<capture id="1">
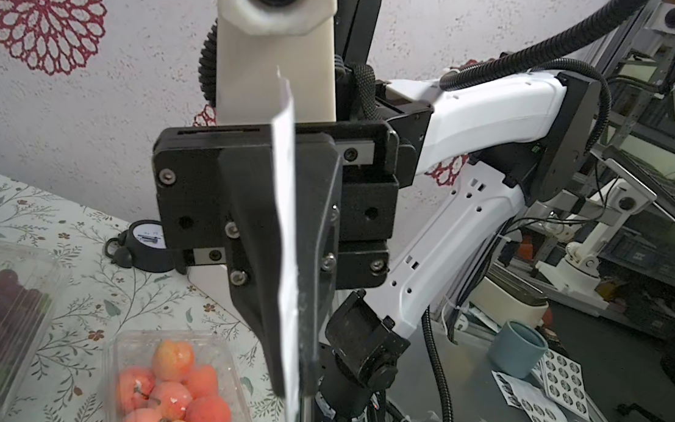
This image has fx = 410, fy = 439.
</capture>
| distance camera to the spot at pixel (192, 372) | 412 millimeters |
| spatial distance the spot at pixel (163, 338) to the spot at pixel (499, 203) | 369 millimeters |
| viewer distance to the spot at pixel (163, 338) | 417 millimeters |
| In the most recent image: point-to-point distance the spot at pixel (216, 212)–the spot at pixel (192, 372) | 320 millimeters |
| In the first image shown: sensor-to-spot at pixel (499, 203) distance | 422 millimeters |
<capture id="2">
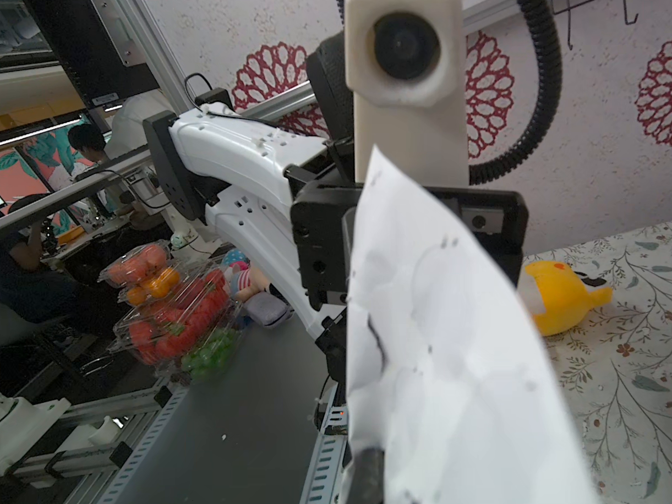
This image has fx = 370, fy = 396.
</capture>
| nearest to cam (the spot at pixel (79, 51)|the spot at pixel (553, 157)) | The spot at pixel (553, 157) |
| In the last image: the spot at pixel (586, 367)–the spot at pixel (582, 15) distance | 464 millimeters |
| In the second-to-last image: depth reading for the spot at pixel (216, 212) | 154 millimeters |
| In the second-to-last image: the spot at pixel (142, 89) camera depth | 672 millimeters |
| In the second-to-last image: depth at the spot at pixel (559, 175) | 421 millimeters |
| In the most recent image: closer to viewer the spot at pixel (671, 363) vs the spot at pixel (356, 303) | The spot at pixel (356, 303) |
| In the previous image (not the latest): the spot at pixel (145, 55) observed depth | 655 millimeters |
